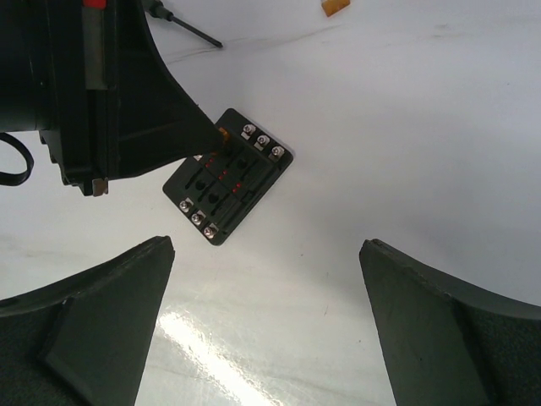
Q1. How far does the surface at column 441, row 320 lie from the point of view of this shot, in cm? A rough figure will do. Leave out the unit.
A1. 8

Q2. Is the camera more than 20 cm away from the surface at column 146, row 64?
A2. No

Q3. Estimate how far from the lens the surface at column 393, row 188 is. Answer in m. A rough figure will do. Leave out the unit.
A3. 0.21

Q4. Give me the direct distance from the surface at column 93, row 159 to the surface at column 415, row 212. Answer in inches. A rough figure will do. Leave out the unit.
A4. 7

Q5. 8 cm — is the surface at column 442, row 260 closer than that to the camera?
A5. No

